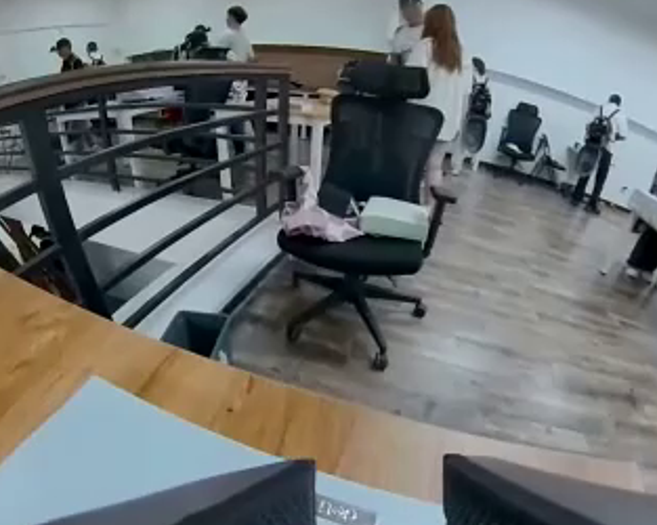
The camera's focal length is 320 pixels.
Q1. How far apart are the spot at pixel (347, 511) and the spot at pixel (318, 280) in real space, point to point? A rough figure will do.
A1. The distance is about 5 feet.

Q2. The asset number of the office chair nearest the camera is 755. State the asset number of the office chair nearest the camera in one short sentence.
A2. The chair's asset number is 755.

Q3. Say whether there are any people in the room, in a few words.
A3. Yes, there are several.

Q4. What's the distance from my viewpoint to the spot at pixel (318, 280)? A rough figure will do.
A4. About 5 feet.

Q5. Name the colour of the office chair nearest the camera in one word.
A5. Black

Q6. Verify: the spot at pixel (347, 511) has smaller depth from the camera than the spot at pixel (200, 64).
A6. yes

Q7. For this photo, is the spot at pixel (192, 397) or the spot at pixel (527, 160) closer to the camera?
A7. The nearer one is the spot at pixel (192, 397).

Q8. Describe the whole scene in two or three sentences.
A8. A wide-angle view looks over a wooden surface into a room with a wood-look floor and pale walls. An office chair with a few items on its seat stands beside a dark metal railing. Several people are standing or moving about near tables and chairs in the background.

